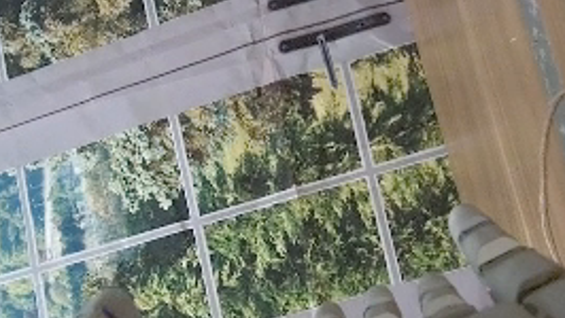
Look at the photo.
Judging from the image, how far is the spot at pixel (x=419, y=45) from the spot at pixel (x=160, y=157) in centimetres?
I get 30.6 cm.
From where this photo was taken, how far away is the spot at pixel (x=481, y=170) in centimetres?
About 39.4 cm.
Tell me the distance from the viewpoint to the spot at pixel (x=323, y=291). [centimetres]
It's 49.7 cm away.
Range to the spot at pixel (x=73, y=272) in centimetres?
I'd estimate 53.7 cm.
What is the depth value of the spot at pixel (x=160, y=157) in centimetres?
Roughly 54.5 cm from the viewpoint.
